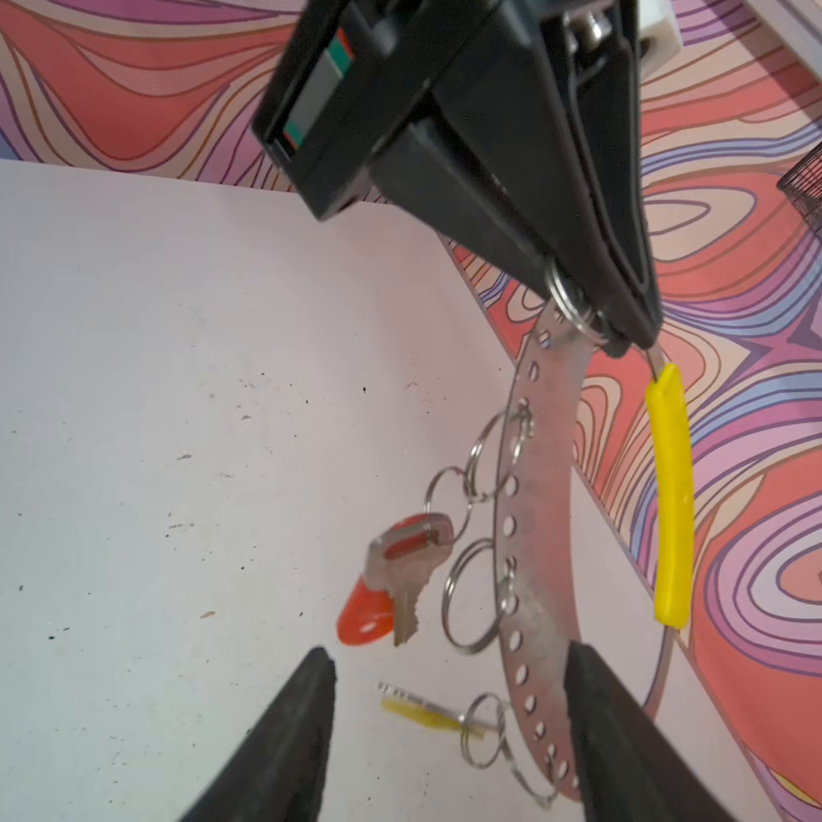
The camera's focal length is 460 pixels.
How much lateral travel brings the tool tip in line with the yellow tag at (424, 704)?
Left by 1.4cm
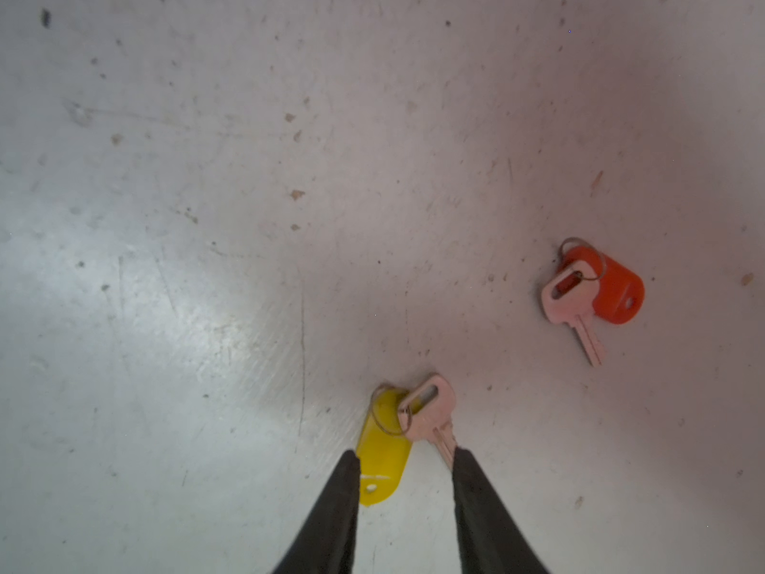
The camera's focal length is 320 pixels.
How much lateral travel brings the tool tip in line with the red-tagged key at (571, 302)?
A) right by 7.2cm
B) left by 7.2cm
A
